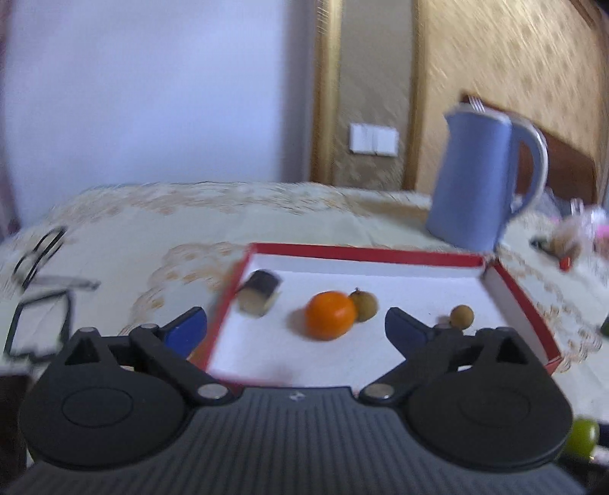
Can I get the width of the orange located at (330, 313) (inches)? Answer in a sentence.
I'd estimate 1.8in.
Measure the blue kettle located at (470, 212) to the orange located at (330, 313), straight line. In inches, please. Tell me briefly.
~12.4in
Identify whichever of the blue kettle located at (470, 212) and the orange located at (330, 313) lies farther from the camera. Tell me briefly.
The blue kettle, by depth.
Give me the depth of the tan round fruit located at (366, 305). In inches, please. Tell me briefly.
9.9in.
